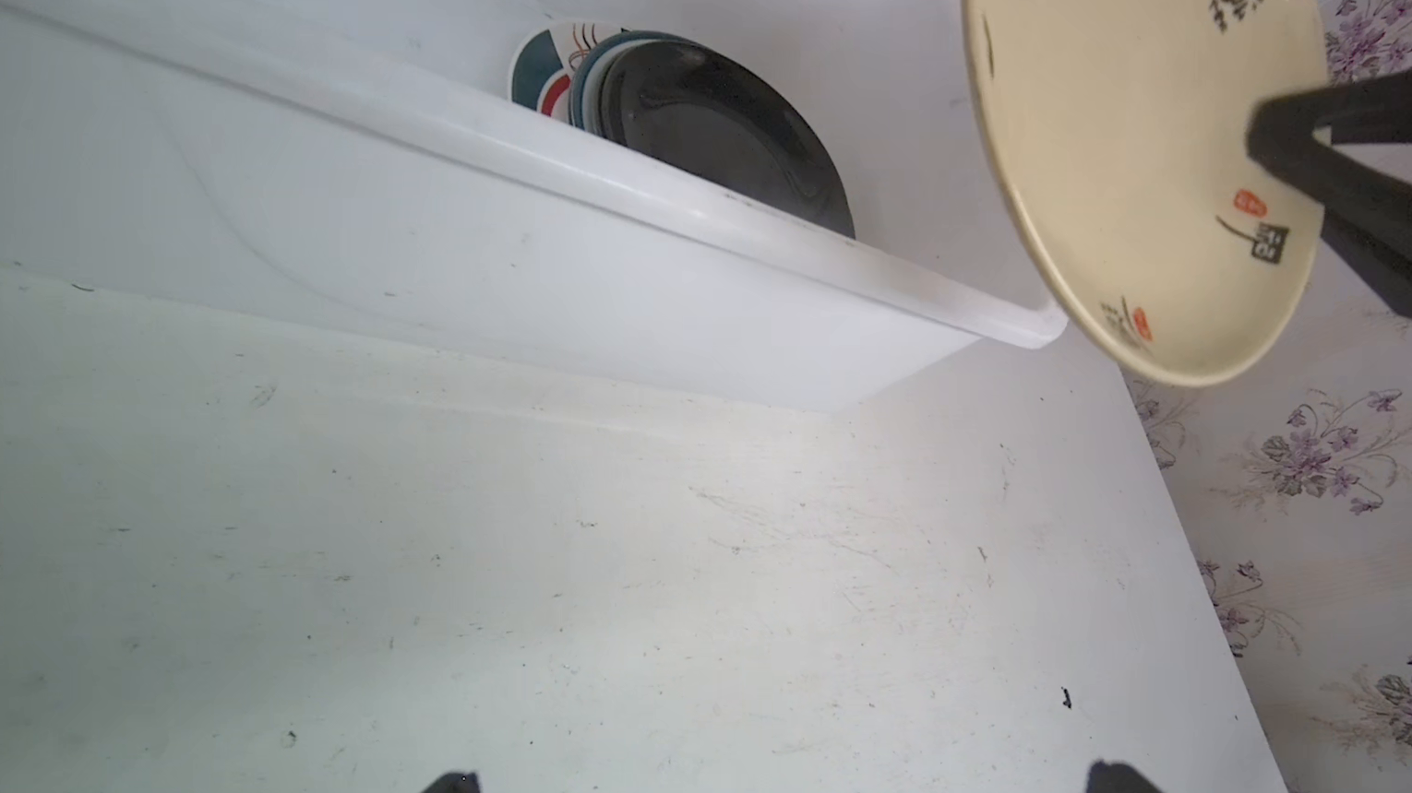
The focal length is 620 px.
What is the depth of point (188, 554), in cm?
19.6
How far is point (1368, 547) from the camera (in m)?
0.607
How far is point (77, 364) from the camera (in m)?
0.197
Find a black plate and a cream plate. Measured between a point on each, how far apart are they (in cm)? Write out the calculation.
Black plate: at (687, 108), depth ≈ 34.8 cm
Cream plate: at (1142, 16), depth ≈ 18.2 cm
Difference in the image plane ≈ 17.2 cm
Depth difference = 34.8 - 18.2 = 16.6 cm
Distance = √(difference in the image plane² + depth difference²) = √(17.2² + 16.6²) = 23.9 cm
